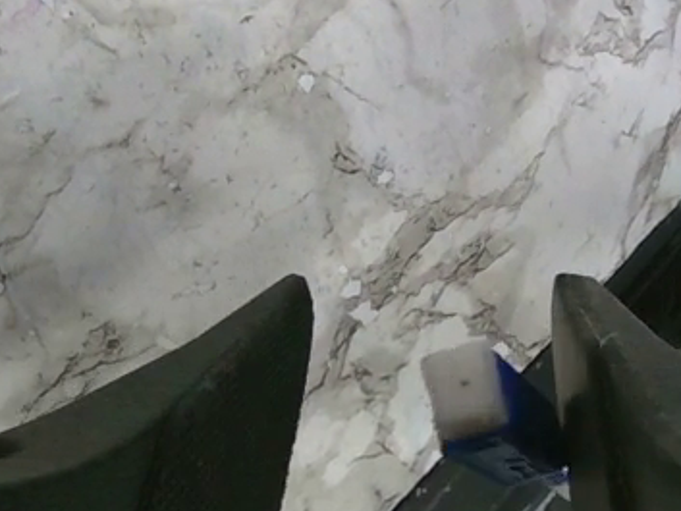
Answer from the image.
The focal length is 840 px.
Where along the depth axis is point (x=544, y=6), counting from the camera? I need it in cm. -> The camera is 32.7 cm from point (x=544, y=6).
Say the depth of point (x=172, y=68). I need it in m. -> It's roughly 0.214 m from the lens.
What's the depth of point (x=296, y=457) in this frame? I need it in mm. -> I'd say 263 mm.
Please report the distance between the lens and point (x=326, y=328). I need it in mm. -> Its depth is about 265 mm.
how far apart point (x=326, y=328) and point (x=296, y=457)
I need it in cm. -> My estimate is 4.0 cm.
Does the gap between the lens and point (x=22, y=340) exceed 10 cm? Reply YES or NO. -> YES
